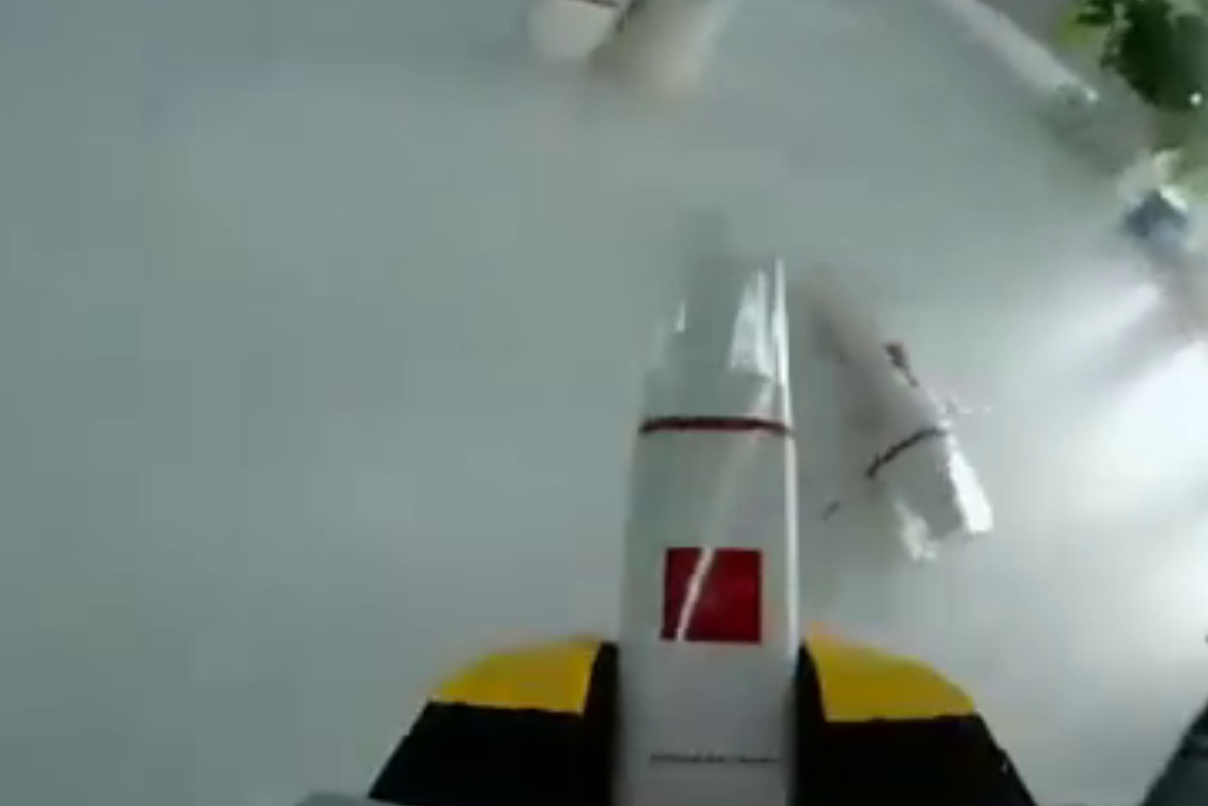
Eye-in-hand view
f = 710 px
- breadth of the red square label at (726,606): 1.5 cm
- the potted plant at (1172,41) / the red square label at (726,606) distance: 105.9 cm
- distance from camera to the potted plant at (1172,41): 80.0 cm
